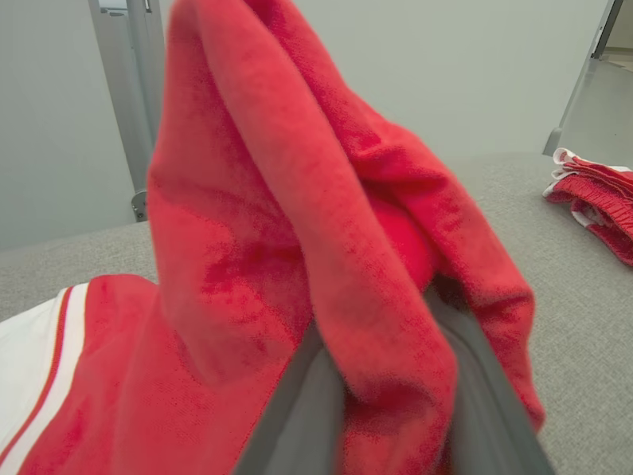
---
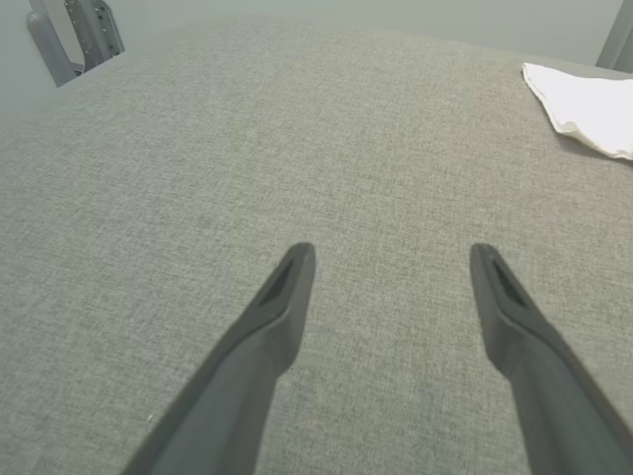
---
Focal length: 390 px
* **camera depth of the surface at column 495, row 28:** 24.2 inches
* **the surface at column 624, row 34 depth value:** 21.7 inches
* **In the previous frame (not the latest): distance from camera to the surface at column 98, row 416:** 6.9 inches
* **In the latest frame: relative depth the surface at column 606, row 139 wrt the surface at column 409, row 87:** -2.6 inches
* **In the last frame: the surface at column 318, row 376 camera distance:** 5.8 inches
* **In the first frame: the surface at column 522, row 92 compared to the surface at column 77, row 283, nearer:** The surface at column 77, row 283
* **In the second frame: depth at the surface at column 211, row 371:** 2.9 inches
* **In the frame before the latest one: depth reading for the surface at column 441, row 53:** 28.0 inches
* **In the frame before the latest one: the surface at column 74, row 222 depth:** 23.4 inches
